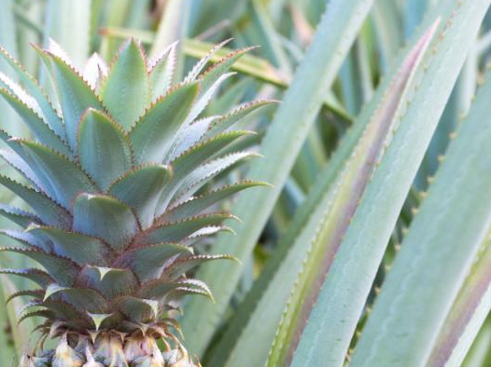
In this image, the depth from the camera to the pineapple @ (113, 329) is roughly 0.606 metres.
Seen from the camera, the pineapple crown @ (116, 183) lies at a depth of 0.574 metres.
